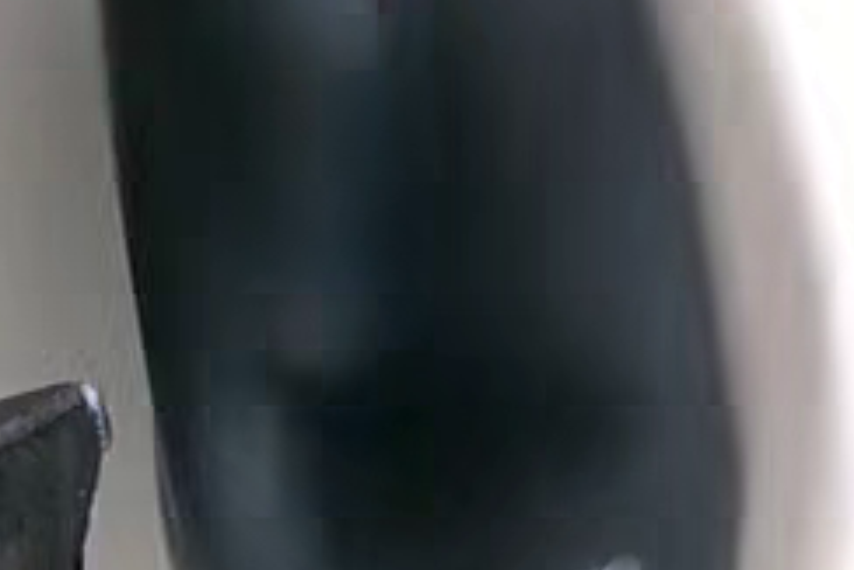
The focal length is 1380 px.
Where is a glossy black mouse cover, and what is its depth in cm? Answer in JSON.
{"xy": [446, 421], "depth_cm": 12.9}
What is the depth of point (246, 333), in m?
0.13
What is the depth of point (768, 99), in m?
0.17
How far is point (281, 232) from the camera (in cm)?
13.5
